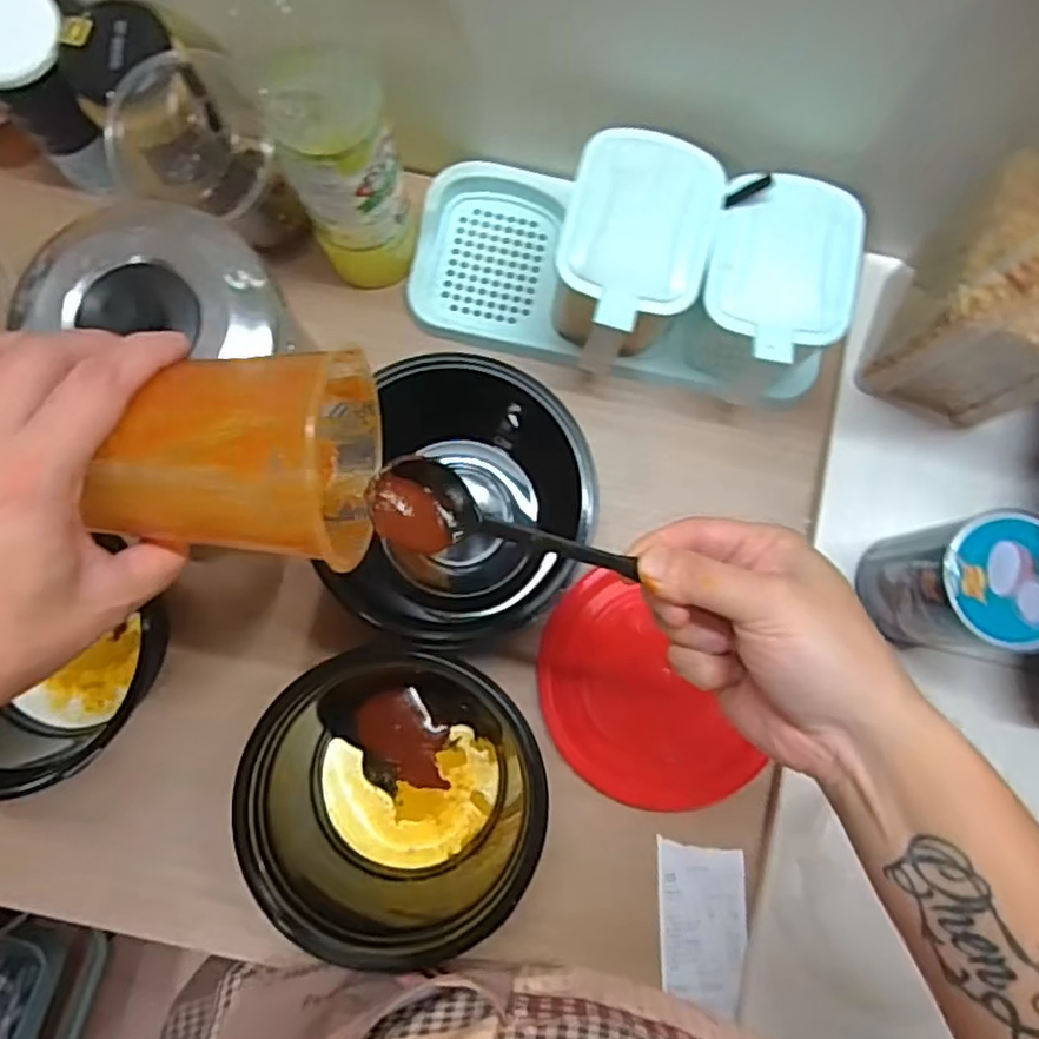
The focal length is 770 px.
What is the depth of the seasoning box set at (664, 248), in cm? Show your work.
Edge pixels: (423, 204), (855, 304)
Actual size ≈ 28.6 cm
Size in the image = √((855 - 423)² + (304 - 204)²) = 443 px
Distance from the camera = focal length × actual size / size in the image = 770 × 28.6 / 443 = 49.7 cm
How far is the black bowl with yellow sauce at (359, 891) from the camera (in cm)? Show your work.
Edge pixels: (389, 647), (389, 972)
Actual size ≈ 19.3 cm
Size in the image = 972 - 647 = 325 px
Distance from the camera = focal length × actual size / size in the image = 770 × 19.3 / 325 = 45.7 cm
